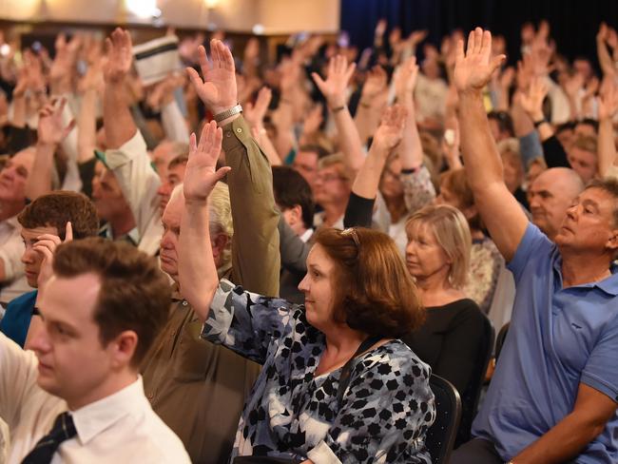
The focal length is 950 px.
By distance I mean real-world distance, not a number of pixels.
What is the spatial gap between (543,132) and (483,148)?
1645 mm

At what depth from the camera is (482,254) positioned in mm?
3684

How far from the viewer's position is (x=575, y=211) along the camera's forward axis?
264 centimetres

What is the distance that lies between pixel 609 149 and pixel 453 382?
199 centimetres

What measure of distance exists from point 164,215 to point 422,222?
101cm

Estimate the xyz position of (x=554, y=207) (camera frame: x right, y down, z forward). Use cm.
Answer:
(88, -9, 342)

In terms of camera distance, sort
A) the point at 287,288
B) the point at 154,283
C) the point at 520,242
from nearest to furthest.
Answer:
1. the point at 154,283
2. the point at 520,242
3. the point at 287,288

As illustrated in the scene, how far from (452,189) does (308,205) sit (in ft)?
1.98

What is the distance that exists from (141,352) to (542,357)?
134 cm

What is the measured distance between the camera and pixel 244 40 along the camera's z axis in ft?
47.4

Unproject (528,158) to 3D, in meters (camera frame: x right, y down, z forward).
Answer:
(1.14, -0.38, 4.96)

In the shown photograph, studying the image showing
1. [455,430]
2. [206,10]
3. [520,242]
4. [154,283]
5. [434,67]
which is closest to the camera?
[154,283]

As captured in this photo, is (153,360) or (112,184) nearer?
(153,360)

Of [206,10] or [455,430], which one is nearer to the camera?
[455,430]

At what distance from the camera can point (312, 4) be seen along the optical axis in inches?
581

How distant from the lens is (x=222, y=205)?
258 centimetres

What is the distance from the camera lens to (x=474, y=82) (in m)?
2.83

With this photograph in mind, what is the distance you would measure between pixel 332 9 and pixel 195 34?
2.36 meters

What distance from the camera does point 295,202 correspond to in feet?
11.8

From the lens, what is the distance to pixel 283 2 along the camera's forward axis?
1477 cm

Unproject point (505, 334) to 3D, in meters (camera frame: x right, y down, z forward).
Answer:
(0.62, 0.32, 3.02)

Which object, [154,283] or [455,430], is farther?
[455,430]

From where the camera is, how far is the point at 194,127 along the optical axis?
938 centimetres
